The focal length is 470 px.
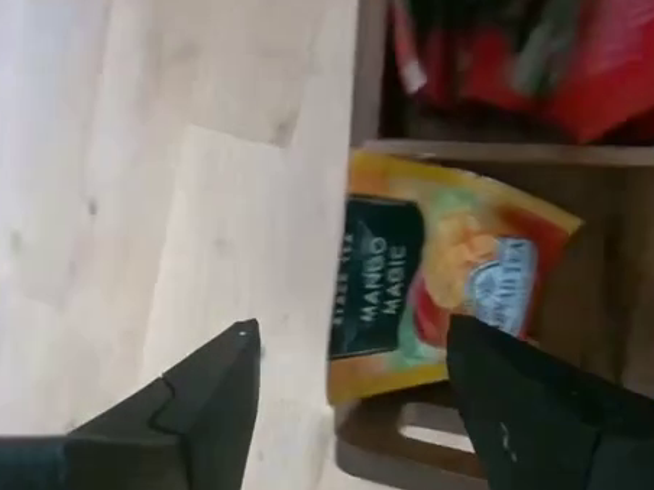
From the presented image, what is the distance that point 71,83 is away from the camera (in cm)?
20.1

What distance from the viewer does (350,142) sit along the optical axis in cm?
16.4

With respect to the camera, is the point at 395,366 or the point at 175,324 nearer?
the point at 395,366

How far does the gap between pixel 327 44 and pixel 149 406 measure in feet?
0.468

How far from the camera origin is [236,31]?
17.6 cm

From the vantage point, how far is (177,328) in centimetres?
20.2

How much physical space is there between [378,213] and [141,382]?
155mm

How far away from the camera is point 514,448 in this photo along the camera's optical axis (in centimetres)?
7.8

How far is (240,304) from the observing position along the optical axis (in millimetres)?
192

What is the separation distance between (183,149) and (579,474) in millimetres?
172

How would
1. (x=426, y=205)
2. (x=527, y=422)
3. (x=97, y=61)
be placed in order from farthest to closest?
1. (x=97, y=61)
2. (x=426, y=205)
3. (x=527, y=422)

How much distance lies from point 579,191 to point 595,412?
0.080 meters

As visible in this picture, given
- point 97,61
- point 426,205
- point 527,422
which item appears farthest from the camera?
point 97,61

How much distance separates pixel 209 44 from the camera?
18.0 centimetres

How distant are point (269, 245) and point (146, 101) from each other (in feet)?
0.262

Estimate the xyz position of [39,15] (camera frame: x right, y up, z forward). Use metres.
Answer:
(-0.128, 0.102, 0.201)

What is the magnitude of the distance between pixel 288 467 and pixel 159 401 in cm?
14.9

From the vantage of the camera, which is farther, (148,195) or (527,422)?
(148,195)

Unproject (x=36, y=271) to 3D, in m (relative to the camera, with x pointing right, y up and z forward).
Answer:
(-0.142, -0.013, 0.221)

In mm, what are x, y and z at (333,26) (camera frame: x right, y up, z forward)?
(2, 77, 166)

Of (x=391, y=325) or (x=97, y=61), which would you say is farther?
(x=97, y=61)

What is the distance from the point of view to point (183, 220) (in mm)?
194

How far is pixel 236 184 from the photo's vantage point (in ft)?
0.607
